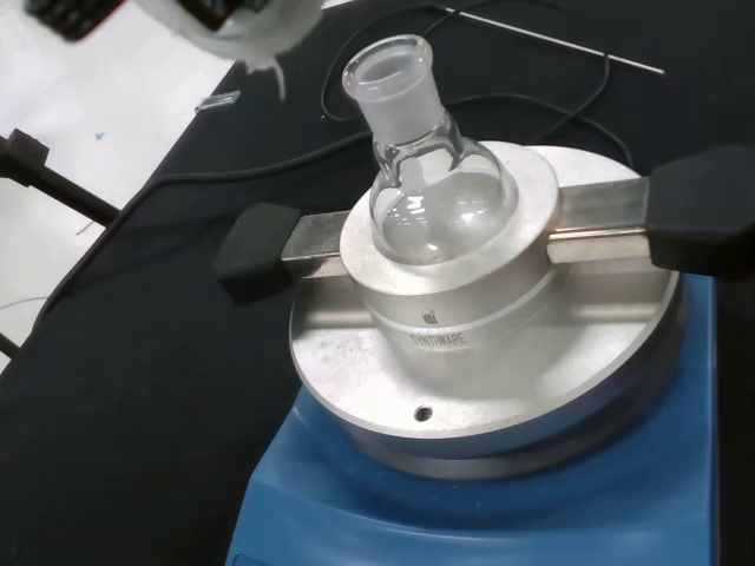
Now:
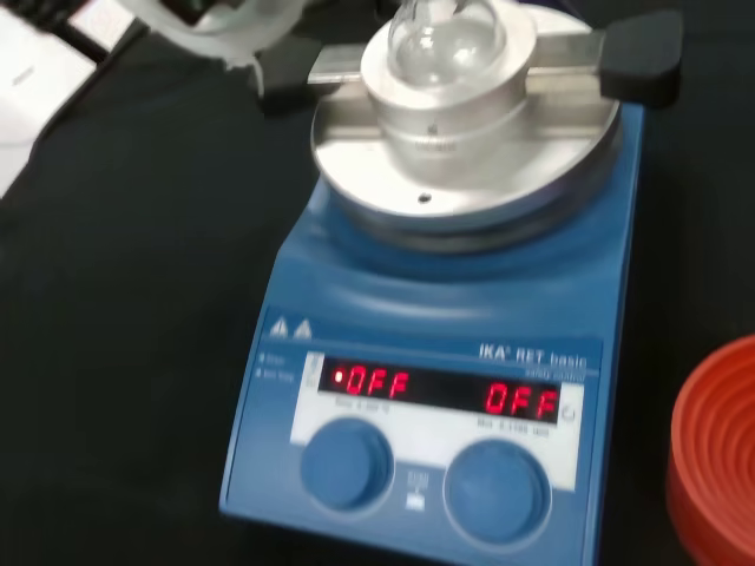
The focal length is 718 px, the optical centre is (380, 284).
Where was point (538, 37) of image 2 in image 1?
[560, 190]
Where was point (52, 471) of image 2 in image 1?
out of view
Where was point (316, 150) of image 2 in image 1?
[294, 345]
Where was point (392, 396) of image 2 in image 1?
out of view
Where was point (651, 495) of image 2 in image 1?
out of view
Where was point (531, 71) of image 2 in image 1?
[554, 235]
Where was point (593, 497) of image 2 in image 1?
out of view
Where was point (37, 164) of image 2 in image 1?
[31, 350]
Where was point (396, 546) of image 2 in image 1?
out of view
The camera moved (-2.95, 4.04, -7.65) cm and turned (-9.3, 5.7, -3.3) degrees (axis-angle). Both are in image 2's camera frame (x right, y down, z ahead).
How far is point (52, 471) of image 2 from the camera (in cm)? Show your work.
In image 1: out of view, so can't triangulate
Depth by eye ≈ 37.8 cm
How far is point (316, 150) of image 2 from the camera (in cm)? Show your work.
In image 1: (294, 345)
Lens distortion: small
With the camera's turn undone = (294, 345) rotated by (9.3, -5.7, 3.3) degrees = (220, 221)
Disparity in x = 220 − 316 = -96 px
Pixels from centre = 220 − 380 = -160 px
Depth = (focal length × move right − pixels from centre × move ahead) ÷ disparity = (718 × (-2.95) − (-160) × (-7.65)) ÷ (-96) = (-2118.1 − 1224) ÷ (-96) = -3342.1 ÷ (-96) = 34.8 cm
